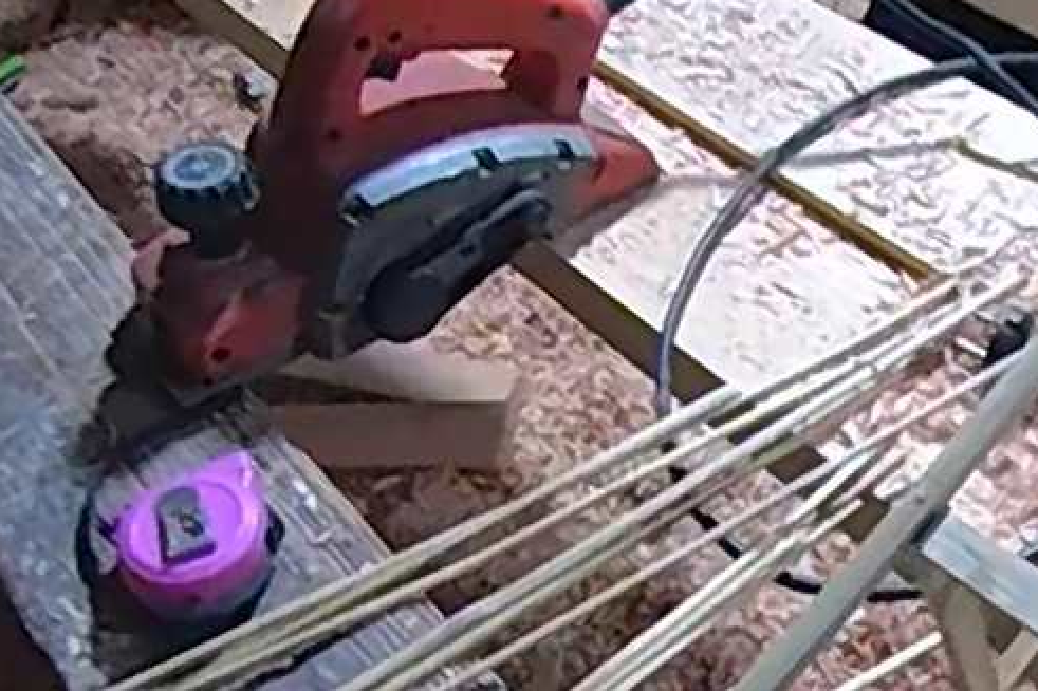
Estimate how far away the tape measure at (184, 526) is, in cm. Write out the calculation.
Opposite edges: (120, 582), (276, 514)
Real size: about 6.7 cm
Apparent size = sqrt((276 - 120)^2 + (582 - 514)^2) = 170 px
Focal length: about 1370 px
Depth = focal length * real size / apparent size = 1370 * 6.7 / 170 = 54.0 cm
